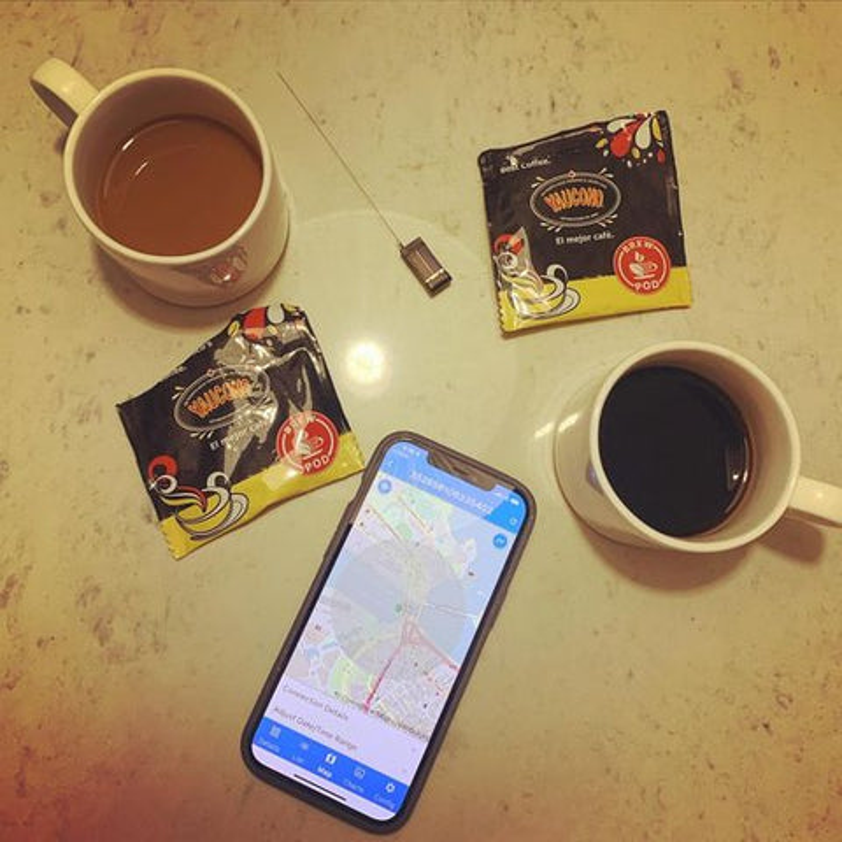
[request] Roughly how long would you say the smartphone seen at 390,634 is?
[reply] About 14.6 centimetres.
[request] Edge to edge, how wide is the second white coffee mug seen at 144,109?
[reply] About 7.4 centimetres.
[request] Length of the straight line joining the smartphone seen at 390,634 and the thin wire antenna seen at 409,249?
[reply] About 15.3 centimetres.
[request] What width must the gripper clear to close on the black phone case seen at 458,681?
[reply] About 6.9 centimetres.
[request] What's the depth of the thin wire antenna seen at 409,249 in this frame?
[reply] About 43.4 centimetres.
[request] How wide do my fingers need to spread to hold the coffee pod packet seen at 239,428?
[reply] About 7.0 centimetres.
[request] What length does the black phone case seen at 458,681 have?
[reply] About 14.4 centimetres.
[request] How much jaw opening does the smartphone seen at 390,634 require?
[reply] About 6.9 centimetres.
